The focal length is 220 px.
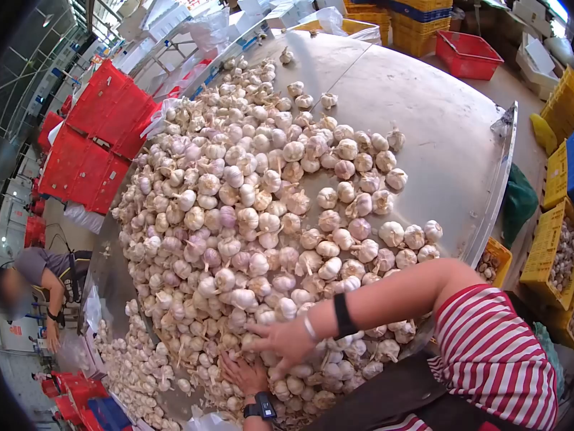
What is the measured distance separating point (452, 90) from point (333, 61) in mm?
445

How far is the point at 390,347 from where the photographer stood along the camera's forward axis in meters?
0.382

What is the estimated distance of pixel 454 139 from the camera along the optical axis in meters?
0.469

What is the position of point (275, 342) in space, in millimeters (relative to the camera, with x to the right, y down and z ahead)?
(-22, 207, 316)

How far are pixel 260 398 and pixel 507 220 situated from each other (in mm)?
1538

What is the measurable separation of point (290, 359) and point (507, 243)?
1.525 m

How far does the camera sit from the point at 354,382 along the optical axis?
385 mm

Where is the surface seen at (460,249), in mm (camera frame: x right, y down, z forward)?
(428, 83, 415)

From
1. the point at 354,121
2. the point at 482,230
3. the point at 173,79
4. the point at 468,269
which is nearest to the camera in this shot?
the point at 468,269

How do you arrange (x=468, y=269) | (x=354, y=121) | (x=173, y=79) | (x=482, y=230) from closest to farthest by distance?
(x=468, y=269), (x=482, y=230), (x=354, y=121), (x=173, y=79)

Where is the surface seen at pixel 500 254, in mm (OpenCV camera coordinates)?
(1072, 197, 699)

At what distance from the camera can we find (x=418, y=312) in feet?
0.794

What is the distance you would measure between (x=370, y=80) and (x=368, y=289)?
65.4 centimetres

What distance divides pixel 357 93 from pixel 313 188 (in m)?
0.352

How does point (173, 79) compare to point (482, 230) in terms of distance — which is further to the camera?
point (173, 79)

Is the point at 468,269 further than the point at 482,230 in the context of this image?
No

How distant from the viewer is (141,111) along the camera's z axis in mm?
1432

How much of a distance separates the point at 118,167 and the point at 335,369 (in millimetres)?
2304

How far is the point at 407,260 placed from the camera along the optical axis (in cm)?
42.6

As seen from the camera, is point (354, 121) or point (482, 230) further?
point (354, 121)

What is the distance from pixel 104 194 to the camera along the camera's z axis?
159.3cm

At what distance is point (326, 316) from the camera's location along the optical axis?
0.289 m

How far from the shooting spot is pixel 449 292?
0.690 ft
